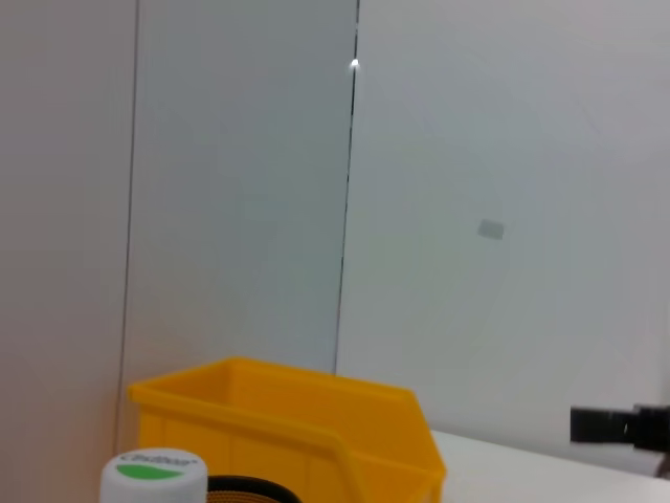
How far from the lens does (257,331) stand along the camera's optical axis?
69.8 cm

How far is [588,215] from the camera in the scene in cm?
75.4

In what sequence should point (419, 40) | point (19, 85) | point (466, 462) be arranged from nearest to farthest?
point (19, 85)
point (466, 462)
point (419, 40)

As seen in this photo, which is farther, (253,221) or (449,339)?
(449,339)

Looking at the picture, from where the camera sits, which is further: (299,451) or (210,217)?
(210,217)

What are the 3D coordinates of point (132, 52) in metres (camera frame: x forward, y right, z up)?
(0.507, -0.154, 0.159)

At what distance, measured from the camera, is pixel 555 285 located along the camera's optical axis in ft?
2.533

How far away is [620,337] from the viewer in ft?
2.447

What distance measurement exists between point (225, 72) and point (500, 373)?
0.489 meters

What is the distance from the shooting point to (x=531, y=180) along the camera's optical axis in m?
0.778

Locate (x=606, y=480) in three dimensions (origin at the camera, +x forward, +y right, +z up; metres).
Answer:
(0.689, 0.298, -0.242)

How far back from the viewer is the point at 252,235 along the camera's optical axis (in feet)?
2.211

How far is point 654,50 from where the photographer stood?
719 mm

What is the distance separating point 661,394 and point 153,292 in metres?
0.572

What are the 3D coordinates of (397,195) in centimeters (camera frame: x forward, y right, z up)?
(84.5, 9.2, 7.9)

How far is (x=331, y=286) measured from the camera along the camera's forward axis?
2.809ft

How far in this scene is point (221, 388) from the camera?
586 mm

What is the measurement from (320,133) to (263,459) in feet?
1.506

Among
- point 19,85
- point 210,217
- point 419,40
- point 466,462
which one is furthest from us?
point 419,40

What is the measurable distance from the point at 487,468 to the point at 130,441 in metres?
0.383

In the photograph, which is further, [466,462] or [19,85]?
[466,462]

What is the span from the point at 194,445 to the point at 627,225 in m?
0.545

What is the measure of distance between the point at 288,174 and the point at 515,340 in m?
0.347
